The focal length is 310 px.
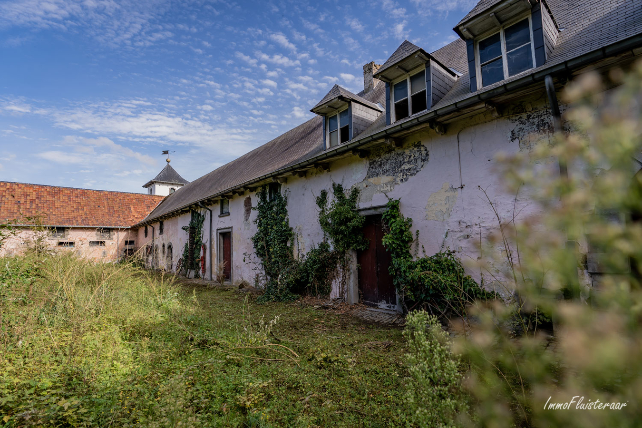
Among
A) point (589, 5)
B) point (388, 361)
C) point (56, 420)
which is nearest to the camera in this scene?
point (56, 420)

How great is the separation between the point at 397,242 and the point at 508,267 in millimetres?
2104

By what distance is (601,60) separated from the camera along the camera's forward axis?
436cm

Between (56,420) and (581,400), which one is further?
(56,420)

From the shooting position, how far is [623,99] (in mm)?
706

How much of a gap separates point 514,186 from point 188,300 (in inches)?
349

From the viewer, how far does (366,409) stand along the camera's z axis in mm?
3146

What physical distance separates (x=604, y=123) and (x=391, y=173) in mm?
6624

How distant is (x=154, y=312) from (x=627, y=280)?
7.02 m

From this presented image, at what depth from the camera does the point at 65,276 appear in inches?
211

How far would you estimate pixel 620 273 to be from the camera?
2.02 ft

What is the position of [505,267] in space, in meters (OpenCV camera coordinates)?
(3.08, 0.90, 5.26)

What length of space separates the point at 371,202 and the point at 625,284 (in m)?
6.90

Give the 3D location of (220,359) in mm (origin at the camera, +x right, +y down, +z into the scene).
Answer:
(-1389, 2013, 4344)

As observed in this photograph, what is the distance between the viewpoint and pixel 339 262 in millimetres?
8367

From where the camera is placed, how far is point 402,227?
6.70m

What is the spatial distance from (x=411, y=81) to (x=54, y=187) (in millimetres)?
27599

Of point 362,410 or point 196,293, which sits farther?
point 196,293

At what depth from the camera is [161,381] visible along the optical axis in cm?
368

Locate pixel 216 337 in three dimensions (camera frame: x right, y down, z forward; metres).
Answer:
(-1.73, 2.03, 5.18)

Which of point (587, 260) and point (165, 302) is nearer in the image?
point (587, 260)

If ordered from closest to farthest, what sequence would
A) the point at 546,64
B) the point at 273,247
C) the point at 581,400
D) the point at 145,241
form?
1. the point at 581,400
2. the point at 546,64
3. the point at 273,247
4. the point at 145,241

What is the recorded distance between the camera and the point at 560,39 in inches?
233
